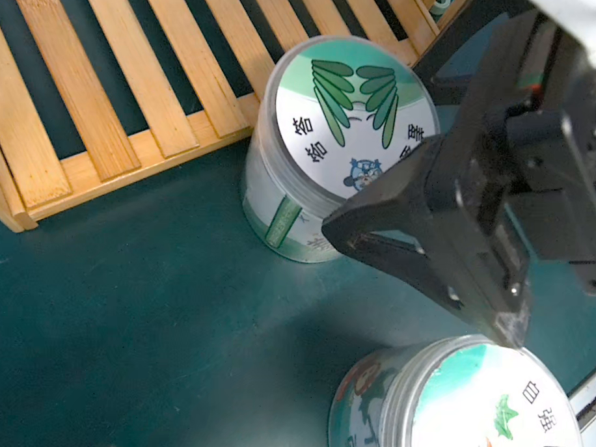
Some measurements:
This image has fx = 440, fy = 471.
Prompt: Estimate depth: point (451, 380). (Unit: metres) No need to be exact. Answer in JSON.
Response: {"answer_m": 0.17}

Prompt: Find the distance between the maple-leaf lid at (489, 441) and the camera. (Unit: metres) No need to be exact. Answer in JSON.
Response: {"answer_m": 0.16}

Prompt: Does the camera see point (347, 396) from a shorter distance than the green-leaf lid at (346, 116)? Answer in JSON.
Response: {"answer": false}

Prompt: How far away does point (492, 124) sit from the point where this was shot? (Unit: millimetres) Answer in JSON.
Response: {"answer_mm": 110}

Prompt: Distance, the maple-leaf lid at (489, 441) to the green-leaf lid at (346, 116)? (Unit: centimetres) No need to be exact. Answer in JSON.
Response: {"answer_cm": 13}

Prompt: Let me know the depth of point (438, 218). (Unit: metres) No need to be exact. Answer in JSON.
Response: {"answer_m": 0.11}

